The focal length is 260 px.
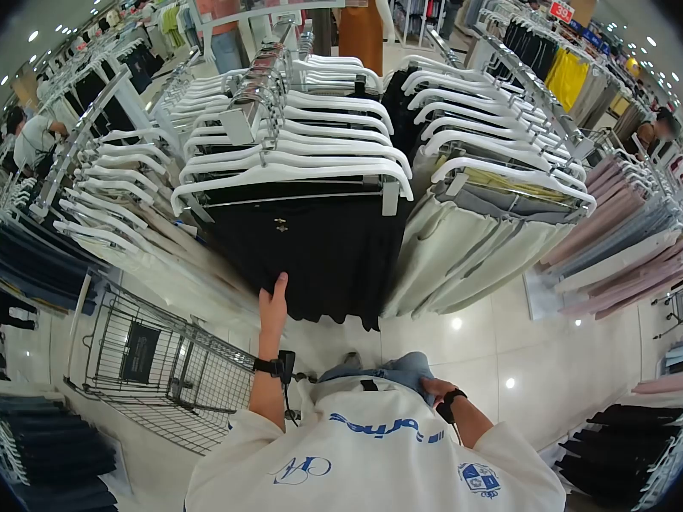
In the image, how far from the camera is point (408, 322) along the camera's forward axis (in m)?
1.396

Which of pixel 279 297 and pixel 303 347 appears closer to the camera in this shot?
pixel 279 297

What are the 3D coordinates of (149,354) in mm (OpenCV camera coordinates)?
(-791, 410, 817)

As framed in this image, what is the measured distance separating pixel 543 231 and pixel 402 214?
33.5 centimetres

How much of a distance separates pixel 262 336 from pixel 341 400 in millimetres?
189

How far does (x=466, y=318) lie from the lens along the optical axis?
143.0 cm

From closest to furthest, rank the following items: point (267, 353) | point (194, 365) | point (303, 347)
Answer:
point (267, 353) → point (194, 365) → point (303, 347)

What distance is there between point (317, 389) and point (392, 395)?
22.8 cm

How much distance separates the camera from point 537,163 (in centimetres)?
31.6

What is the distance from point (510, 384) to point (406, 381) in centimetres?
109.8

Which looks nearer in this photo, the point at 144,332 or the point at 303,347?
the point at 144,332

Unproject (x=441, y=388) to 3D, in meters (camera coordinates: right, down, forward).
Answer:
(0.264, 0.348, 0.592)

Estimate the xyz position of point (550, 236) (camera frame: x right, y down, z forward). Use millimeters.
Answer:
(453, -41, 435)

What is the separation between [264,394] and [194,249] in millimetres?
332

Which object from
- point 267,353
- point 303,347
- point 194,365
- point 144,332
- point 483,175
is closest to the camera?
point 483,175

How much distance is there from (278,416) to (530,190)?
620 millimetres

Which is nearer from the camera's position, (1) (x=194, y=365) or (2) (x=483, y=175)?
(2) (x=483, y=175)

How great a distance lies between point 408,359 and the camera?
2.698 feet

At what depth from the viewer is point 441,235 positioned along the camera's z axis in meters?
0.494

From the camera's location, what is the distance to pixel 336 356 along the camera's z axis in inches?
54.98

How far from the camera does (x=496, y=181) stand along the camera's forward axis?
1.270 ft

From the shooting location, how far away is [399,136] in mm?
568

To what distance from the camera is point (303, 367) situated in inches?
53.02
